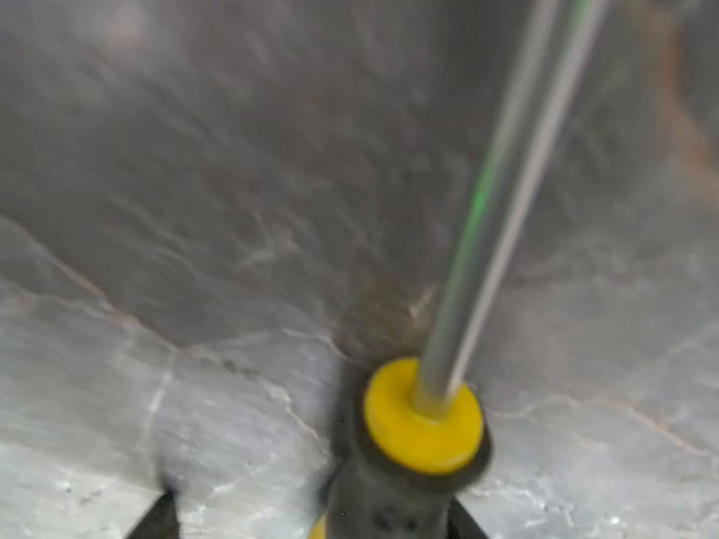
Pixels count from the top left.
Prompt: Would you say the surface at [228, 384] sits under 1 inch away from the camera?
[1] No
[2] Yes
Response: 1

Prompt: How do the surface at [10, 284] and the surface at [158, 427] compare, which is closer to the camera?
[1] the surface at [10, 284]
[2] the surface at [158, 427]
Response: 1

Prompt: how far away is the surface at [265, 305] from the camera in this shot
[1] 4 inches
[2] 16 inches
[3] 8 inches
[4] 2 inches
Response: 4

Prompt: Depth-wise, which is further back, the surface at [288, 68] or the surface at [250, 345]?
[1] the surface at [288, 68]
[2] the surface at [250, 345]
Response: 2

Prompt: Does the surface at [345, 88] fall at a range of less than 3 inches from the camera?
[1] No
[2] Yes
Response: 2

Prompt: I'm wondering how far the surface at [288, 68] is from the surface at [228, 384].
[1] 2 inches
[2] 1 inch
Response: 1

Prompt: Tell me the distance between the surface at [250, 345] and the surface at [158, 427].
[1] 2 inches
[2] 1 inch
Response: 2

